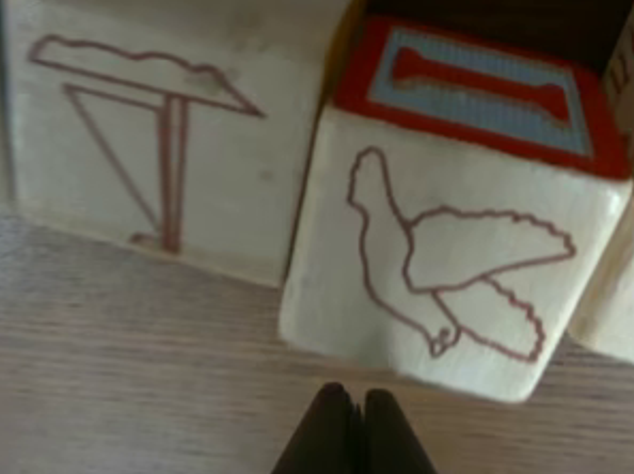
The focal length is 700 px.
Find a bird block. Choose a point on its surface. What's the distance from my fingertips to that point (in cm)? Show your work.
Where the fingertips would meet: pixel (351, 423), depth ≈ 9.5 cm
Bird block: pixel (470, 182), depth ≈ 6.4 cm
Ahead = object depth − fingertip depth = 6.4 − 9.5 = -3.1 cm
Right of the fingertips ≈ 1.1 cm
Down from the fingertips ≈ -3.4 cm
Total distance = √(ahead² + right² + down²) = √((-3.1)² + 1.1² + (-3.4)²) = 4.7 cm
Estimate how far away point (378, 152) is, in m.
0.064
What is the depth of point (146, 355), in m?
0.128
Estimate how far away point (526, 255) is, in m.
0.067
